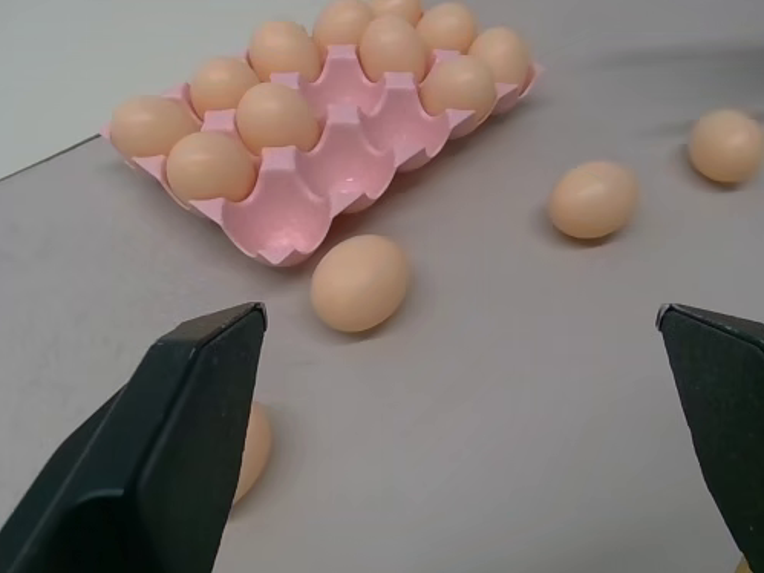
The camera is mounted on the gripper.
Operator: What's the actual width across the egg at pixel 360,282?
Robot: 42 millimeters
Operator: Give me the range from the camera to the egg at pixel 360,282.
Robot: 243 millimeters
